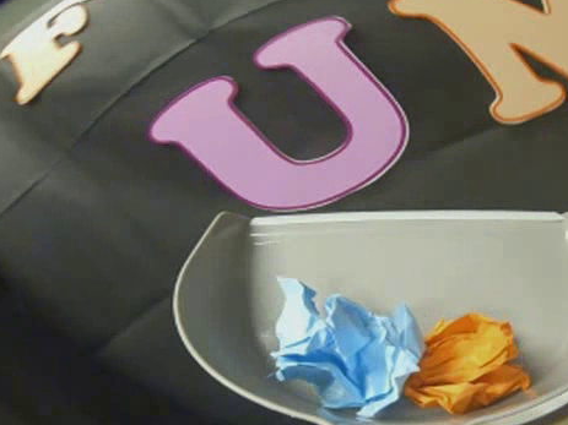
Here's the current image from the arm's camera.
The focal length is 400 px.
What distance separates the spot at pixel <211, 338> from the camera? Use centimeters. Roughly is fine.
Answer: 16 cm.
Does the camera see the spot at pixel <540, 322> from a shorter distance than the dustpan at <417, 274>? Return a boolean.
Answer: True
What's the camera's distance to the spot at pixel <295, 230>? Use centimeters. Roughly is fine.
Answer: 20 cm.
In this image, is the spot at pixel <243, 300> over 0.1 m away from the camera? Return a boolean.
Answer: True
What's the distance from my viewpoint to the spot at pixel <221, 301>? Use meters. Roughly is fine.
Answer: 0.18 m.
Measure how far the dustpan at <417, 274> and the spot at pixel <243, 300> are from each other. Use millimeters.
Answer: 84 mm.
